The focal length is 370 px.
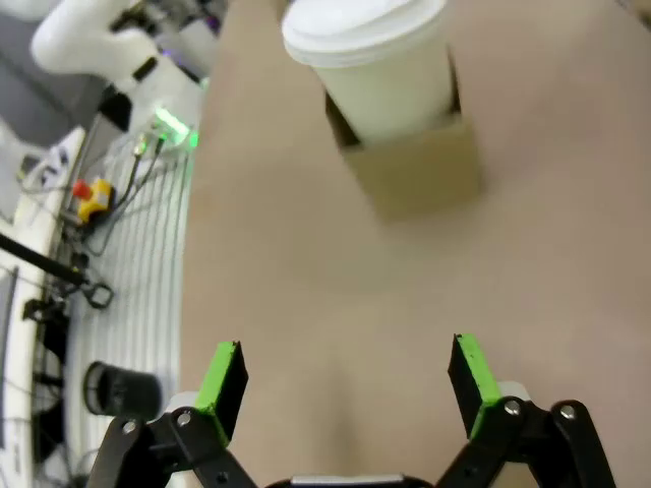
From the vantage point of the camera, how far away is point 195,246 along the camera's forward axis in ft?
1.228

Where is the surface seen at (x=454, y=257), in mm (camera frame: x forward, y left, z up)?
(259, -93, -3)

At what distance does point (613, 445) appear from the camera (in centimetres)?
15.9

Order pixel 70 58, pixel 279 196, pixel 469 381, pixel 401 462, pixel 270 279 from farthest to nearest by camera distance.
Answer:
1. pixel 70 58
2. pixel 279 196
3. pixel 270 279
4. pixel 401 462
5. pixel 469 381

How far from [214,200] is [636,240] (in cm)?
39.9

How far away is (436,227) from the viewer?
0.274 meters

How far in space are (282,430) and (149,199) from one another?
0.599 metres

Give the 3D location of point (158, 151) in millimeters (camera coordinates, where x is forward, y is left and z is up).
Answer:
(702, 352, 214)

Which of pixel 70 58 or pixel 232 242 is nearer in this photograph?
pixel 232 242

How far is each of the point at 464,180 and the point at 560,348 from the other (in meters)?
0.134

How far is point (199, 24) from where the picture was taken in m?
1.811

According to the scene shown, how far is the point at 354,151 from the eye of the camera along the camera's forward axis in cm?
21.5

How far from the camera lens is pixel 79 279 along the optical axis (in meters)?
0.514

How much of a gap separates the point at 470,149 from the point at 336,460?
22.9cm

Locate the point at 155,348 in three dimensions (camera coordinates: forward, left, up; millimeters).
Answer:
(545, 278, -154)

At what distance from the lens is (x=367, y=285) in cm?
27.8

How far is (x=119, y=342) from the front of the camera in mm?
586

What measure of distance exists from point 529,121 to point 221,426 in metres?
0.319

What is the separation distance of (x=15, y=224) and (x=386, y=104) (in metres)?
1.104

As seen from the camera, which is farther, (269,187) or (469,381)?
(269,187)

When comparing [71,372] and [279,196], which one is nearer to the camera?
[279,196]

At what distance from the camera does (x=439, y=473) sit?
0.204 m

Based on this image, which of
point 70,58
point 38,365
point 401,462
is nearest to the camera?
point 401,462
